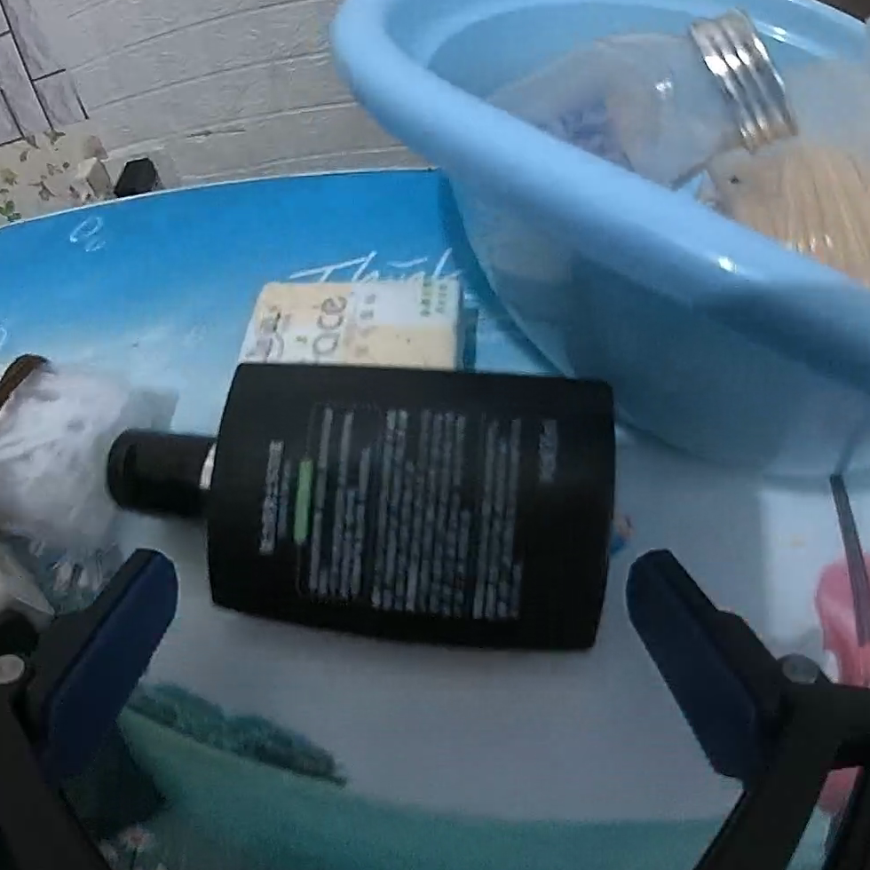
If the silver cap at column 745, row 79 and the flat black bottle at column 418, row 506 were accidentally swapped, on which side of the silver cap at column 745, row 79 would the flat black bottle at column 418, row 506 then be, left or right?
A: right B: left
A
Which half of the picture (left or right) would you mask so that the part of the blue basin at column 720, row 320 disappears?
A: left B: right
B
